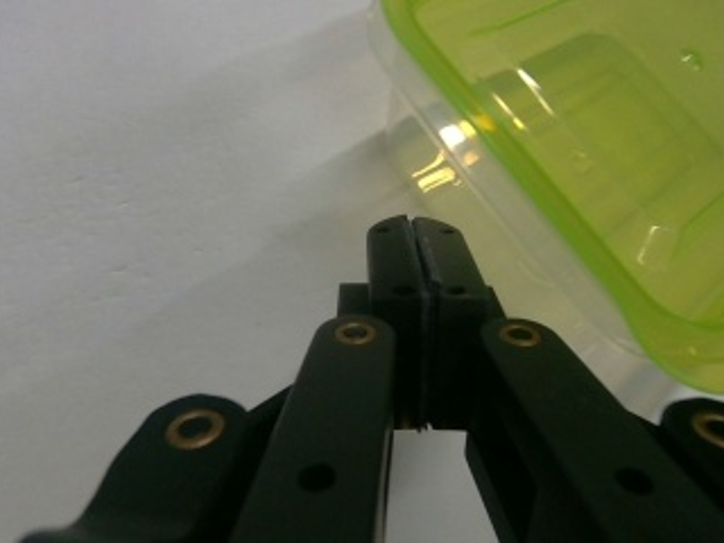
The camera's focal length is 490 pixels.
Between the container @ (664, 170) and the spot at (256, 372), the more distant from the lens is the container @ (664, 170).
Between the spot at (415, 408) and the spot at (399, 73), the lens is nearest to the spot at (415, 408).
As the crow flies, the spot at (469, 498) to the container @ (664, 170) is 0.13 m.
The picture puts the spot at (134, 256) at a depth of 0.12 m.
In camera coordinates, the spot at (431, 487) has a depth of 0.11 m.
